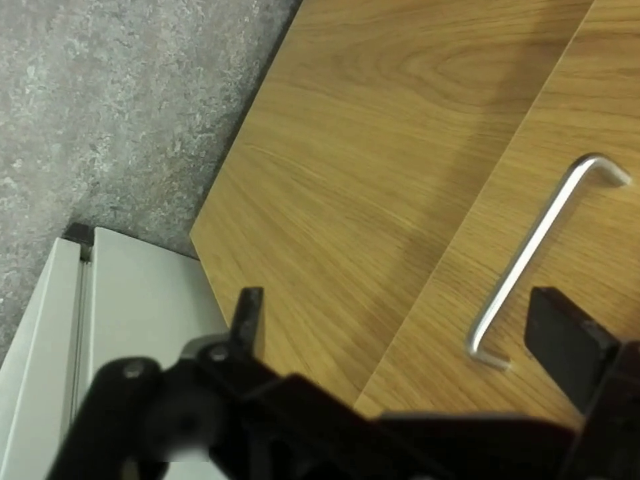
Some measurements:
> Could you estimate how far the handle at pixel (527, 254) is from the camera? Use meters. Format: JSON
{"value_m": 0.226}
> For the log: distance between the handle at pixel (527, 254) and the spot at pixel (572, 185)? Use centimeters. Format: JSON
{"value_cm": 3.6}
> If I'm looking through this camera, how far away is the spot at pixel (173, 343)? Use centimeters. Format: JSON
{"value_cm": 61.5}
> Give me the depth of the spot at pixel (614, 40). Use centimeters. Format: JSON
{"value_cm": 26.0}
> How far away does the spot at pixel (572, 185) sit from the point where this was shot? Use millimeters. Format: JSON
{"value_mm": 222}
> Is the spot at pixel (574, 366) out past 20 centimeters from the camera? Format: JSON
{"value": false}
